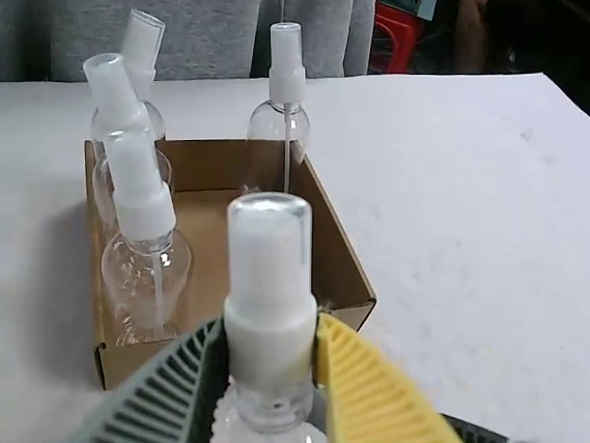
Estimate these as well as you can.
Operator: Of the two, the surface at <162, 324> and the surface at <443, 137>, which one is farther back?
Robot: the surface at <443, 137>
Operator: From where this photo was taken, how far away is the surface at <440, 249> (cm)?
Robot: approximately 37.3 cm
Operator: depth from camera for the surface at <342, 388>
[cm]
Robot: approximately 9.4 cm
